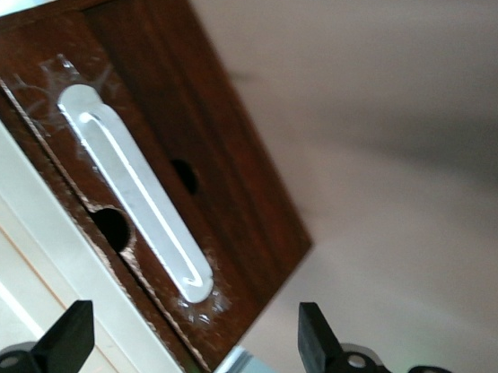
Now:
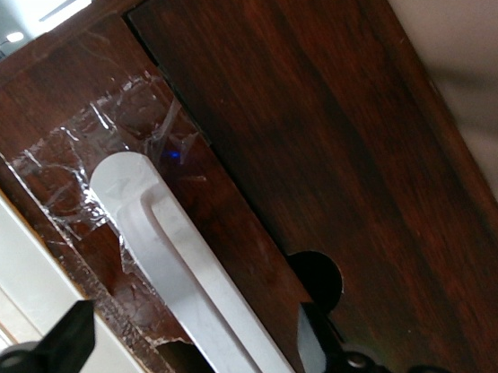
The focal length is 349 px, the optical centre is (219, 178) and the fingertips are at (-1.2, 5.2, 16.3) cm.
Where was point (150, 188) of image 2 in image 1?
[97, 107]
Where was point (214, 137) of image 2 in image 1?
[128, 88]
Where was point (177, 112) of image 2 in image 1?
[110, 70]
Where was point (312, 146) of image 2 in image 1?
[180, 102]
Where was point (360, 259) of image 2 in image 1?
[206, 166]
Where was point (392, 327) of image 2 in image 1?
[224, 206]
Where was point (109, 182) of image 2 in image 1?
[74, 100]
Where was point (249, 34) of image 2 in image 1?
[146, 38]
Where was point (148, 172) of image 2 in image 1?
[96, 98]
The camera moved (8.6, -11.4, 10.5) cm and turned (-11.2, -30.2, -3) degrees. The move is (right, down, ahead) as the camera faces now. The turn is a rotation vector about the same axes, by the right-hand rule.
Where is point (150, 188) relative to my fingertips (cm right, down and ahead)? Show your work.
In image 1: (97, 107)
Lens distortion: small
Corrected for the turn = (97, 107) rotated by (11.2, 30.2, 3) degrees = (291, 33)
Parallax in y = 33 - 188 = -155 px
Pixels from centre = 33 - 178 = -145 px
Depth = (focal length * move down - pixels from centre * move ahead) / parallax = (349 * (-11.4) - (-145) * 10.5) / (-155) = (-3978.6 - (-1522.5)) / (-155) = -2456.1 / (-155) = 15.8 cm
Right of the camera = (x - centre x) * depth / focal length = (150 - 219) * 15.8 / 349 = -3.1 cm
Down from the camera = (y - centre y) * depth / focal length = (188 - 178) * 15.8 / 349 = 0.5 cm
Offset = (right, down, depth) - fingertips = (-3.1, 0.5, 15.8) - (-1.2, 5.2, 16.3) = (-1.9, -4.7, -0.5) cm
Between the fingers? no
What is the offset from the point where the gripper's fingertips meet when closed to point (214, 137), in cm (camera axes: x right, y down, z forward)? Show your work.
In image 1: (128, 88)
Lens distortion: small
Corrected for the turn = (128, 88) rotated by (11.2, 30.2, 3) degrees = (324, 8)
Parallax in y = 8 - 137 = -129 px
Pixels from centre = 8 - 178 = -170 px
Depth = (focal length * move down - pixels from centre * move ahead) / parallax = (349 * (-11.4) - (-170) * 10.5) / (-129) = (-3978.6 - (-1785)) / (-129) = -2193.6 / (-129) = 17.0 cm
Right of the camera = (x - centre x) * depth / focal length = (214 - 219) * 17.0 / 349 = -0.2 cm
Down from the camera = (y - centre y) * depth / focal length = (137 - 178) * 17.0 / 349 = -2.0 cm
Offset = (right, down, depth) - fingertips = (-0.2, -2.0, 17.0) - (-1.2, 5.2, 16.3) = (1.0, -7.2, 0.7) cm
Between the fingers? no
